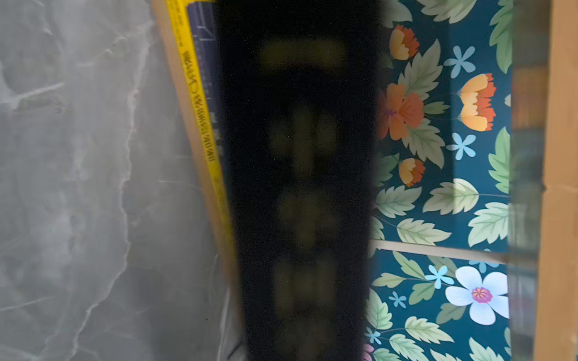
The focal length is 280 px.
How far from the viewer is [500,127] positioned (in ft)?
1.02

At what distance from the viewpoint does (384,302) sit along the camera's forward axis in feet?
1.58

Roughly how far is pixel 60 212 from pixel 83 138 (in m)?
0.04

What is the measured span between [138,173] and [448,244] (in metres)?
0.39

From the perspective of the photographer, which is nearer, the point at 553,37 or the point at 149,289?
the point at 553,37

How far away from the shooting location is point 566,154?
0.08 meters

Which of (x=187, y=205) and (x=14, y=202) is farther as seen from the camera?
(x=187, y=205)

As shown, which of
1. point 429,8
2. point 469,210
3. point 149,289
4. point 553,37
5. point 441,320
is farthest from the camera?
point 441,320

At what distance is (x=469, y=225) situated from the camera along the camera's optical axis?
0.37 metres

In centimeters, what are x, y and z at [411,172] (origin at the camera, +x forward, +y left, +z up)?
(38.4, -17.2, 1.1)

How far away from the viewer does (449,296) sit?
41.3cm

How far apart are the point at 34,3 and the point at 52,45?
1.7cm

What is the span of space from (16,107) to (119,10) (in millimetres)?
75

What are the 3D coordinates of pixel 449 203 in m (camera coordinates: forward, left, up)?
(0.371, -0.217, -0.029)

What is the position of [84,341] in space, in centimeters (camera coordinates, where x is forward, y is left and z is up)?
(16.1, 11.1, -8.2)

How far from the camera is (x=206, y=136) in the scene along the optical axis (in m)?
0.17

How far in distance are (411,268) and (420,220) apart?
80 mm

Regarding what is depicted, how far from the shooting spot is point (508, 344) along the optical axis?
0.39 meters

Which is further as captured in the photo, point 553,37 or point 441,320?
point 441,320

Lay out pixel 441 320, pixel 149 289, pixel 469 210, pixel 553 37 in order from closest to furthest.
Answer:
pixel 553 37
pixel 149 289
pixel 469 210
pixel 441 320

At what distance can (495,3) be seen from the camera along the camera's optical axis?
27.9 centimetres

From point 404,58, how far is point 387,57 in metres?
0.02

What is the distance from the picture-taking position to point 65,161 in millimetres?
150
